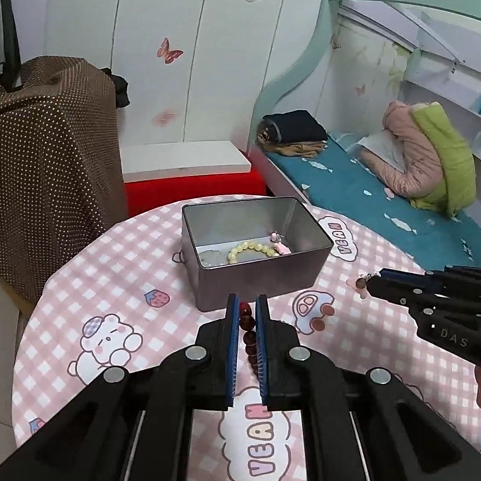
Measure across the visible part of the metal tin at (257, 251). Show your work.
Real span ≈ 11.4 cm
Endpoints: (246, 199), (268, 296)
Apparent span = √((268 − 246)² + (296 − 199)²) = 99 px
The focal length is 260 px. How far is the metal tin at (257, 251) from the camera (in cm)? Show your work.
Depth = focal length × real span ÷ apparent span = 260 × 11.4 ÷ 99 = 29.9 cm
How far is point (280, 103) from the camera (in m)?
1.355
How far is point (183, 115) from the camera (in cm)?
123.3
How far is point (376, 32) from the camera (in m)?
1.161
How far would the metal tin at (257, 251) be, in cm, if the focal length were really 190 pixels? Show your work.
Depth = focal length × real span ÷ apparent span = 190 × 11.4 ÷ 99 = 21.9 cm
